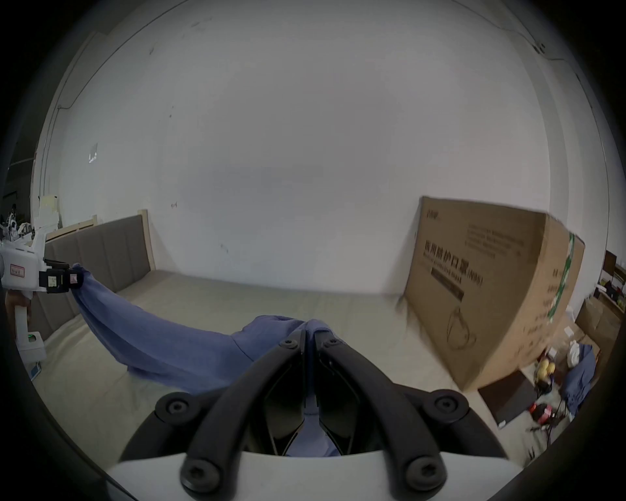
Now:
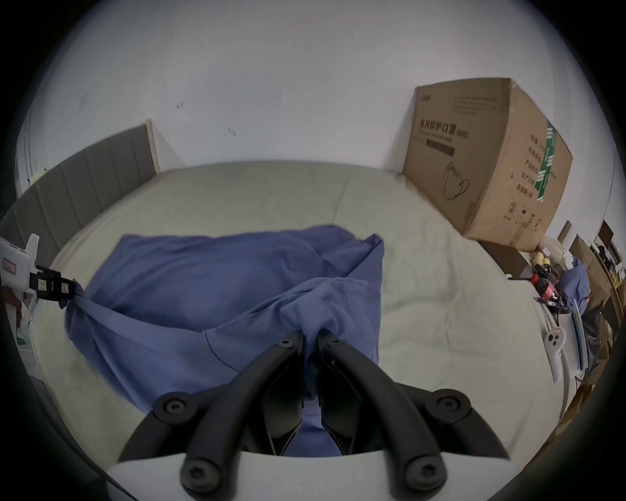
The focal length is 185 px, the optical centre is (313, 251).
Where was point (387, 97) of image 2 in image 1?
[389, 215]
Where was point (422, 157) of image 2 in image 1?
[426, 288]
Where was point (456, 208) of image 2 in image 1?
[458, 362]
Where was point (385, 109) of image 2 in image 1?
[387, 229]
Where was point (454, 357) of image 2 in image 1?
out of view
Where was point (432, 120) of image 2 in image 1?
[439, 246]
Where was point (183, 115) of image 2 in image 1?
[177, 218]
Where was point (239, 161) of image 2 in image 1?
[232, 283]
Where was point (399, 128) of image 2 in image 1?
[401, 248]
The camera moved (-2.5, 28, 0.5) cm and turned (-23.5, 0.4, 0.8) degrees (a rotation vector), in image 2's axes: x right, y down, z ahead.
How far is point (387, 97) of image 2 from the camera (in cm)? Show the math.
Same point in image 1: (389, 215)
Lens distortion: too large to triangulate
Depth by eye ≈ 64.6 cm
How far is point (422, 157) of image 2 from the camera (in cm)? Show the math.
Same point in image 1: (426, 288)
Lens distortion: too large to triangulate
Depth by eye ≈ 65.7 cm
